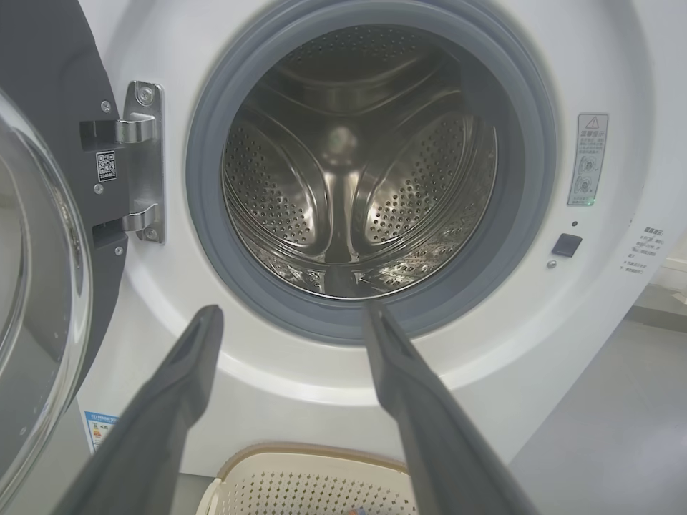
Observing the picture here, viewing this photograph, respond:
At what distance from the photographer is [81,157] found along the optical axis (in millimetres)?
201

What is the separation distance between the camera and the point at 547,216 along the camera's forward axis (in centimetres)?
34.5

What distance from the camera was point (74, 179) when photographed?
20.1cm

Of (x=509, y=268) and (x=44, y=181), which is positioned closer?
(x=44, y=181)

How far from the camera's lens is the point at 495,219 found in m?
0.367

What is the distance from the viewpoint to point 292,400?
0.405 meters

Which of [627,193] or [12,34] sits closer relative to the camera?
[12,34]

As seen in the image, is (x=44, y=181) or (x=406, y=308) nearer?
(x=44, y=181)

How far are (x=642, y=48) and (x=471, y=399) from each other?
36.2 cm

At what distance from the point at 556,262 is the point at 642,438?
0.741 meters

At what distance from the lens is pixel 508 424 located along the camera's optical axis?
454mm

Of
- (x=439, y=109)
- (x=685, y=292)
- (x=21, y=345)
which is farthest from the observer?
(x=685, y=292)

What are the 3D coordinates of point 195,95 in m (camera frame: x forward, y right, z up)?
(0.261, -0.116, 0.127)

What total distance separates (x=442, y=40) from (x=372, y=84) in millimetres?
317

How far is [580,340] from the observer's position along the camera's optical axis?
0.397m

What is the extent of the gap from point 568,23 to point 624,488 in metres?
0.818

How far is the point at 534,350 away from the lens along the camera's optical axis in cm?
39.6

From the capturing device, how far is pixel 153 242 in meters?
0.313

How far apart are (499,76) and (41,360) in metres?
0.356

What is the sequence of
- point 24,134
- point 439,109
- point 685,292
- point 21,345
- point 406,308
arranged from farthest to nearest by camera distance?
point 685,292
point 439,109
point 406,308
point 21,345
point 24,134

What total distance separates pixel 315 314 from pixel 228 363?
111mm

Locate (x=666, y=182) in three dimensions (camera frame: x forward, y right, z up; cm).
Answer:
(31.7, 27.3, 6.4)

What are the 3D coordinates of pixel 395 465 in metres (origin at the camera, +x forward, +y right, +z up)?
(0.454, 0.064, -0.262)
